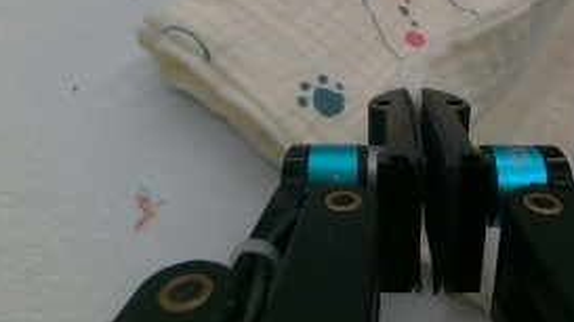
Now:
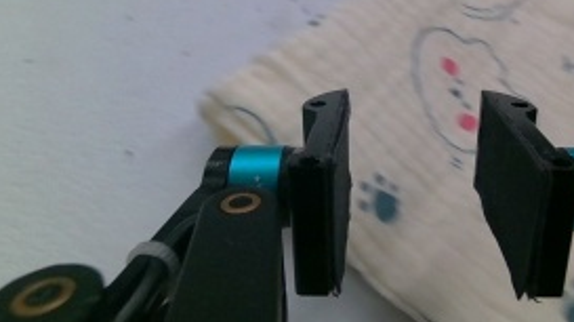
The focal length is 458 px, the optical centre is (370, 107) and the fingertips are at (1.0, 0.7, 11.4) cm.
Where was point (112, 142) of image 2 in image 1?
[59, 79]
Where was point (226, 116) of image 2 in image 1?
[164, 39]
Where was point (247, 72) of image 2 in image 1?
out of view
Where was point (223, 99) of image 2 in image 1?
[160, 22]
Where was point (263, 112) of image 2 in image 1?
[196, 28]
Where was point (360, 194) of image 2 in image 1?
[300, 93]
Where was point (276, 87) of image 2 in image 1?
[211, 6]
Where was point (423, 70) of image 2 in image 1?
out of view
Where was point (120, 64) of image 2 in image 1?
[68, 9]
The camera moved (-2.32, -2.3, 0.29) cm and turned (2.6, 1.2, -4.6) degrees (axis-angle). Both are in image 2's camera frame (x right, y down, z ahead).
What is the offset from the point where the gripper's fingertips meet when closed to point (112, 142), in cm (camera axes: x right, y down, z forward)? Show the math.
In image 1: (59, 79)
Lens distortion: small
With the camera's turn undone = (59, 79) rotated by (-2.6, -1.2, 4.6) degrees = (48, 74)
Parallax in y = 74 - 142 = -68 px
Pixels from centre = 74 - 107 = -33 px
Depth = (focal length * move down - pixels from centre * move ahead) / parallax = (458 * (-2.3) - (-33) * 0.29) / (-68) = (-1053.4 - (-9.57)) / (-68) = -1043.83 / (-68) = 15.4 cm
Right of the camera = (x - centre x) * depth / focal length = (112 - 370) * 15.4 / 458 = -8.7 cm
Down from the camera = (y - centre y) * depth / focal length = (142 - 107) * 15.4 / 458 = 1.2 cm
Offset = (right, down, depth) - fingertips = (-8.7, 1.2, 15.4) - (1.0, 0.7, 11.4) = (-9.7, 0.5, 4.0) cm
Would the fingertips close on that exact spot? no
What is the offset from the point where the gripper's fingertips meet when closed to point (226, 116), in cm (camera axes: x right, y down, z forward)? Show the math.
In image 1: (164, 39)
Lens distortion: small
With the camera's turn undone = (164, 39) rotated by (-2.6, -1.2, 4.6) degrees = (159, 43)
Parallax in y = 43 - 116 = -73 px
Pixels from centre = 43 - 107 = -64 px
Depth = (focal length * move down - pixels from centre * move ahead) / parallax = (458 * (-2.3) - (-64) * 0.29) / (-73) = (-1053.4 - (-18.56)) / (-73) = -1034.84 / (-73) = 14.2 cm
Right of the camera = (x - centre x) * depth / focal length = (226 - 370) * 14.2 / 458 = -4.5 cm
Down from the camera = (y - centre y) * depth / focal length = (116 - 107) * 14.2 / 458 = 0.3 cm
Offset = (right, down, depth) - fingertips = (-4.5, 0.3, 14.2) - (1.0, 0.7, 11.4) = (-5.5, -0.4, 2.8) cm
Would the fingertips close on that exact spot? no
